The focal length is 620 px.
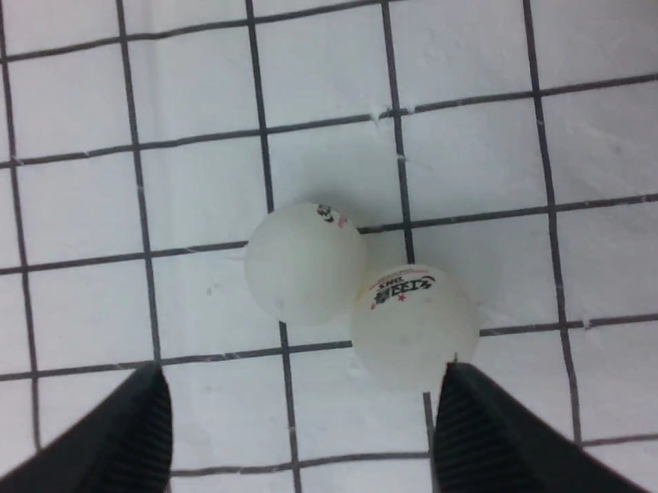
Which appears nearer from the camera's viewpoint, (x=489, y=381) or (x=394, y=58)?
(x=489, y=381)

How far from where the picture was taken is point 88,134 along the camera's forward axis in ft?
0.745

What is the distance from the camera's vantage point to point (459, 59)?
221 mm

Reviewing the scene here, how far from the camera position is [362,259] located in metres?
0.194

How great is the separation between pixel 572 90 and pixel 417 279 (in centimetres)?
8.9

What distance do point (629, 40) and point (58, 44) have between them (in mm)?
203

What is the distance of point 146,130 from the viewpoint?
226 millimetres

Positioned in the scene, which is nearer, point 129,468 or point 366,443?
point 129,468

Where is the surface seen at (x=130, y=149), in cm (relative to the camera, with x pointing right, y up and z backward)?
(-7.3, 3.6, -22.6)

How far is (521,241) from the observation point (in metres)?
0.218

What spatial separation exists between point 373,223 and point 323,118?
4.2cm

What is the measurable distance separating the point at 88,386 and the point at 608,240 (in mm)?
191

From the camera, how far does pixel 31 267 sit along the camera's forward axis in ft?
0.744

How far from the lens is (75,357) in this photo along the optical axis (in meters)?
0.224

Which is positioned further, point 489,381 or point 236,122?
point 236,122

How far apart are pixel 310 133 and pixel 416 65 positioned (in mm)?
44

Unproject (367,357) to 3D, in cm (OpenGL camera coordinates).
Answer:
(1.2, -3.5, -19.7)

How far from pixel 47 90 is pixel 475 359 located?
18.5cm

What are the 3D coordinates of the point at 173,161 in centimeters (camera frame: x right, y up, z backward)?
(-5.7, 3.1, -22.5)

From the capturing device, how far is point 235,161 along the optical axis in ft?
0.734

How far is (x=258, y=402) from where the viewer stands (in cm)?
22.0
